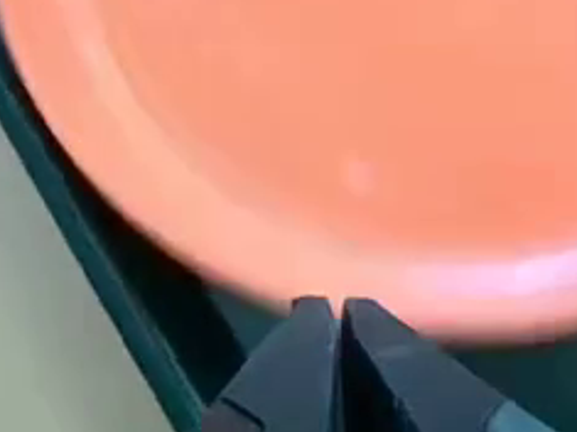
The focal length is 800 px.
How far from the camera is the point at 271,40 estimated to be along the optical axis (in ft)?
0.70

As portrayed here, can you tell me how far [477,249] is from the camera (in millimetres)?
192

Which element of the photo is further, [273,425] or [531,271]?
[531,271]

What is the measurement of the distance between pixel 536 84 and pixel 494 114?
0.01 metres

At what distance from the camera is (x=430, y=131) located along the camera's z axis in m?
0.20

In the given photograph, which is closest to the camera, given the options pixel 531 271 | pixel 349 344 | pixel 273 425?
pixel 273 425

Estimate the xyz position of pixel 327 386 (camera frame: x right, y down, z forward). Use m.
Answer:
(0.004, 0.017, 0.079)

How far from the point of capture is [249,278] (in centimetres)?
18.2

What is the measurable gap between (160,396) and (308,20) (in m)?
0.11

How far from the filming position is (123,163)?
19.3 cm

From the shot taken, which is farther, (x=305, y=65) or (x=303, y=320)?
(x=305, y=65)

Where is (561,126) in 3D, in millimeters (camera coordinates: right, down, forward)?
(67, -22, 196)

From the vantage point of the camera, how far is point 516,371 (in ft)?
0.66

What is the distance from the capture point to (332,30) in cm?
21.1

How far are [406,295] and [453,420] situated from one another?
0.11 metres

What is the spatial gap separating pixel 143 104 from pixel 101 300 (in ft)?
0.19

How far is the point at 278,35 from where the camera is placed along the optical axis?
0.21 m

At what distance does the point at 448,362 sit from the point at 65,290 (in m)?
0.17

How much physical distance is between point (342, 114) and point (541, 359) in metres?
0.08

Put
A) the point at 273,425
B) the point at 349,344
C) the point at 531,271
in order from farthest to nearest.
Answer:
the point at 531,271 > the point at 349,344 > the point at 273,425

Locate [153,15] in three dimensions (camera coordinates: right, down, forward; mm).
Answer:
(-36, -54, 214)

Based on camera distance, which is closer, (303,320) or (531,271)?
(303,320)

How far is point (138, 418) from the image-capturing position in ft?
0.73
